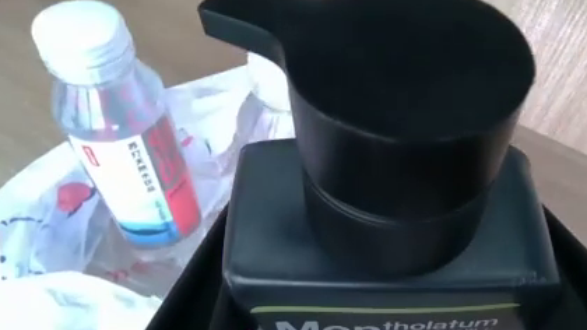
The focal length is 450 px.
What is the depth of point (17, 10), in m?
0.484
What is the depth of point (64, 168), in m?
0.276
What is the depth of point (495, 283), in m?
0.079
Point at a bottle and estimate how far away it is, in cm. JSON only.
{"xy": [109, 102], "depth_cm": 19.3}
